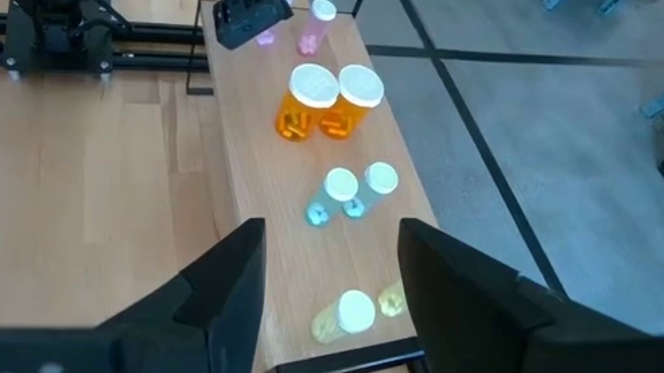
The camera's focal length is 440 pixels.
how far do I still have to push forward to be even with the yellowish bottle at (348, 317)
(1) 38.7 centimeters
(2) 14.1 centimeters
(3) 27.6 centimeters
(4) 19.7 centimeters

2

Is the yellowish bottle at (348, 317) sitting left or right of the fingertips?
(1) left
(2) right

2

From the end effector's own viewpoint, up or down to point at the yellowish bottle at (348, 317)?
(1) up
(2) down

2

Is the pink bottle at (323, 12) within 3 centimeters of the gripper's line of approach?
(1) No
(2) Yes

1

distance from fingertips to the white cap at (315, 89)?
(1) 29.4 centimeters
(2) 20.5 centimeters
(3) 10.0 centimeters
(4) 14.3 centimeters

1

Tell me the along-axis distance from the gripper's tips to the pink bottle at (323, 12).
(1) 76.0 centimeters
(2) 147.4 centimeters
(3) 20.2 centimeters
(4) 39.2 centimeters

4

